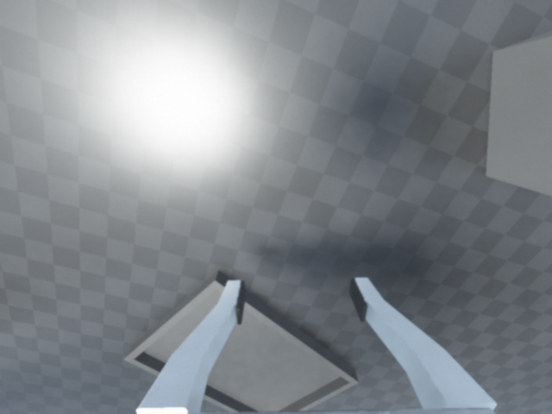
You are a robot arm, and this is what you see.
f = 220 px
Compute the norm of the vector from the tray near x=249, y=356 to the point at x=218, y=254. Give it in centimetres.
=> 11.2 cm
Next, the distance between the point at x=51, y=52 and the point at x=260, y=161. Give it in centimetres.
=> 11.5 cm
Find which of the point at x=547, y=136 and the tray near x=249, y=356 lies farther from the camera.
=> The tray near x=249, y=356
The point at x=260, y=161 or the point at x=218, y=254, which one's closer?
=> The point at x=260, y=161
Tell me how far it is between the point at x=547, y=136 and the point at x=119, y=312. Give it in centimetres.
=> 28.9 cm
Please report the distance between the lens and the point at x=51, y=52. Give it in centimetres.
=> 11.0 cm
